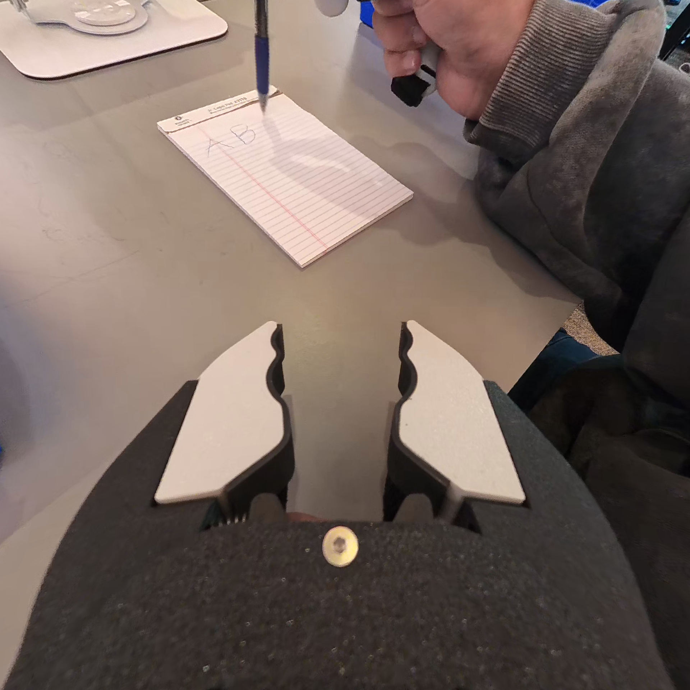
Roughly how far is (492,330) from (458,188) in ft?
0.489

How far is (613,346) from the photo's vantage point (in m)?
0.243

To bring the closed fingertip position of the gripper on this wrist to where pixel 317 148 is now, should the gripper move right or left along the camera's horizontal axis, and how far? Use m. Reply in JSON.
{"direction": "left", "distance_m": 0.025}

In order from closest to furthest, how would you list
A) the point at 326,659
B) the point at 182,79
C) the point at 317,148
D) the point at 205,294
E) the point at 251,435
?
the point at 326,659 → the point at 251,435 → the point at 205,294 → the point at 317,148 → the point at 182,79

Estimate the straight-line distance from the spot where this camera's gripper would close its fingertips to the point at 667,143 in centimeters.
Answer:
22.2

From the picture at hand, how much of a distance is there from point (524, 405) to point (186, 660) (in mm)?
371

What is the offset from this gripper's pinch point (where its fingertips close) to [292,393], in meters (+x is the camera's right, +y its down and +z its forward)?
(-0.031, 0.039, 0.033)

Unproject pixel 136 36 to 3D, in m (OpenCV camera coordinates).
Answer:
(-0.230, -0.341, 0.320)

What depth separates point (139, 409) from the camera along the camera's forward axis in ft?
0.539

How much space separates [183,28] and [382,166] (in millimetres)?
306

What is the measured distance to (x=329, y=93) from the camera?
31.6 centimetres

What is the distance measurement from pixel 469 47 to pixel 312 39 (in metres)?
0.288

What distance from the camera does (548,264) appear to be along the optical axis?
232 millimetres

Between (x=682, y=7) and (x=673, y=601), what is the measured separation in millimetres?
4255

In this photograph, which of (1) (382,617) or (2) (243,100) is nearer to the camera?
(1) (382,617)

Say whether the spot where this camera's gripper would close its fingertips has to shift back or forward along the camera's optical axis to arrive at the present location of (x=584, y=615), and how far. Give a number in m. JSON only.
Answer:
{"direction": "back", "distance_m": 0.099}

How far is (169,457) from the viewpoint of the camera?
68mm

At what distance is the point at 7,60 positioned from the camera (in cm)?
28.6

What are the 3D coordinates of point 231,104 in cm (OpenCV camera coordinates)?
(-11.2, -23.9, 28.7)

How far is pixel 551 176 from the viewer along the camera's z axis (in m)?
0.192

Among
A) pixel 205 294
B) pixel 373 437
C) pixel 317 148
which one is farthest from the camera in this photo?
pixel 317 148

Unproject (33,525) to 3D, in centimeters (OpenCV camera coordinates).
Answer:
(-14.8, 8.6, 13.8)

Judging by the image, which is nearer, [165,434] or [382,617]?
[382,617]

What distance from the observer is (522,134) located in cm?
20.3

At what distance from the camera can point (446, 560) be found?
0.155ft

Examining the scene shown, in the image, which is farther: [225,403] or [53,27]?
[53,27]

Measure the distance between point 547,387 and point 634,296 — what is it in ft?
0.438
